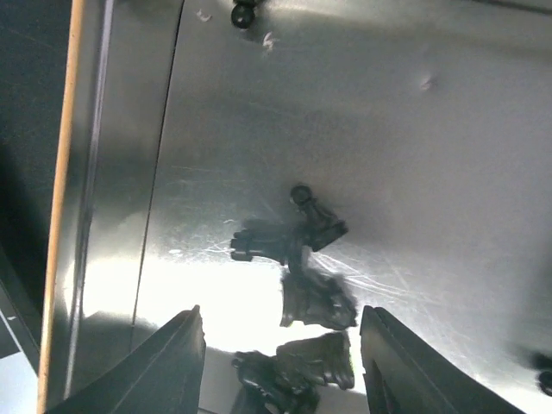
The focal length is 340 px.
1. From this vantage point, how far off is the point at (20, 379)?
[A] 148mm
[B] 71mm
[A] 148mm
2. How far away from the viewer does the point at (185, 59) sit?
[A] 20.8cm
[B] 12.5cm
[B] 12.5cm
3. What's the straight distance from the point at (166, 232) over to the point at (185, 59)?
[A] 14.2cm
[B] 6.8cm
[B] 6.8cm
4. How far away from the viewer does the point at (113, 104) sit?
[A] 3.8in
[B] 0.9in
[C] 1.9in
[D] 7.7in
[A] 3.8in
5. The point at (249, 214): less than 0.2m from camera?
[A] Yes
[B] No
[A] Yes
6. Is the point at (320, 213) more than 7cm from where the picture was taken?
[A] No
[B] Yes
[B] Yes
